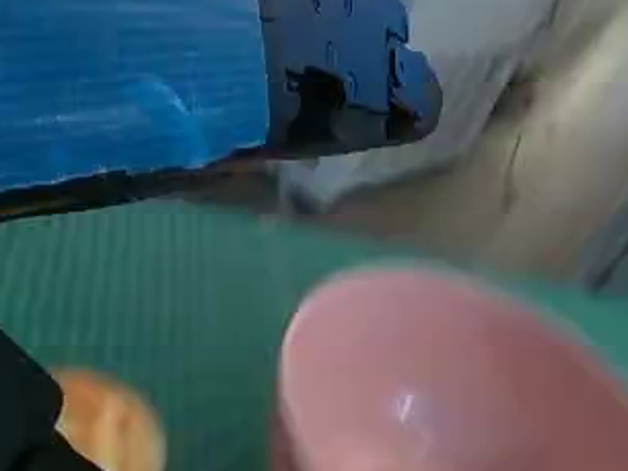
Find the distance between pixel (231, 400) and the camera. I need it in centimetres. 42 cm
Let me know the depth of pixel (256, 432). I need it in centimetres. 41 cm
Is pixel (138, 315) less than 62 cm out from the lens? Yes
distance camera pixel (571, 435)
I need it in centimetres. 41 cm
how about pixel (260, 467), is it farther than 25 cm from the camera Yes
